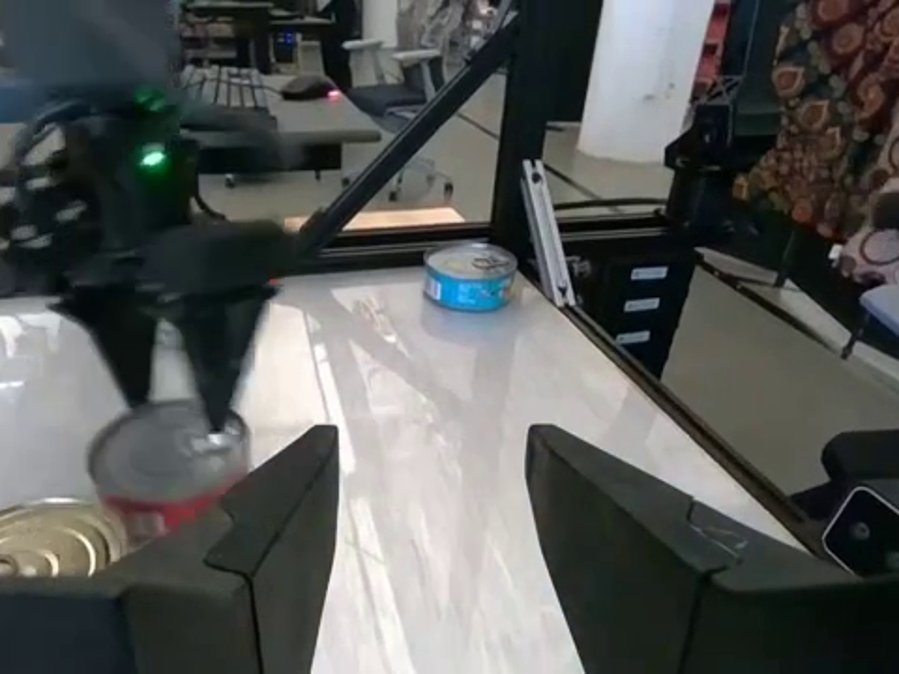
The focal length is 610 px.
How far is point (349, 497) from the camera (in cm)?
35.3
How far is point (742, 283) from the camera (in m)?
2.48
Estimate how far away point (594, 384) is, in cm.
46.0
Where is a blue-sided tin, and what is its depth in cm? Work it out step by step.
Location: (469, 268)
Endpoints: (426, 277), (514, 277)
Span in the image = 514 - 426 = 88 px
True span: about 8.1 cm
Depth = focal length * true span / span in the image = 610 * 8.1 / 88 = 56.1 cm
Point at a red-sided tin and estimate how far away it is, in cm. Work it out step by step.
Location: (163, 465)
Endpoints: (103, 502), (235, 414)
Span in the image = sqrt((235 - 103)^2 + (502 - 414)^2) = 159 px
True span: about 7.2 cm
Depth = focal length * true span / span in the image = 610 * 7.2 / 159 = 27.6 cm
